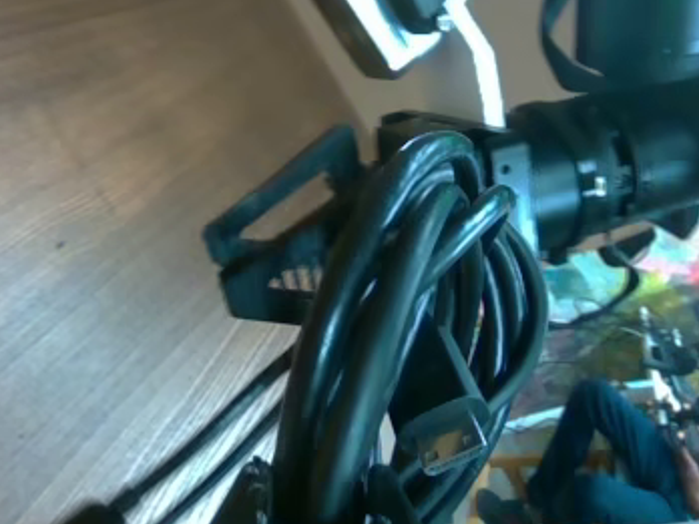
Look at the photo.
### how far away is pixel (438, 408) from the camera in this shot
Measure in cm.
Roughly 14.1 centimeters.

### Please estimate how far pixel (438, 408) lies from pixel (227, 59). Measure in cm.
It comes to 58.9 centimeters.

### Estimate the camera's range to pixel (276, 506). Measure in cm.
Looks like 8.5 centimeters.

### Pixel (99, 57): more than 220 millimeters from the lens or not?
Yes.

